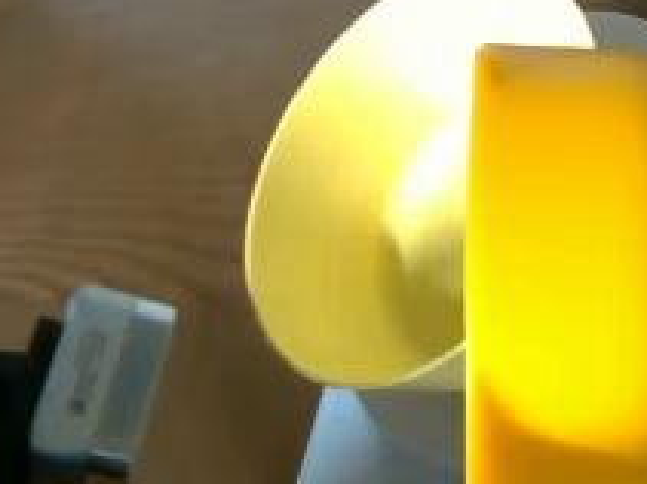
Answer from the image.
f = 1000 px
The surface at column 587, row 4 appears at a camera distance of 353 mm.
Measured from the camera, the surface at column 47, row 130 is 658 mm away.
Of the surface at column 547, row 467 and the surface at column 136, row 335, nearest the camera position is the surface at column 547, row 467.
The z-distance from the camera to the surface at column 96, row 402 is 220 mm.
Of the surface at column 87, row 301 and the surface at column 479, row 127, the one with the larger depth is the surface at column 87, row 301.
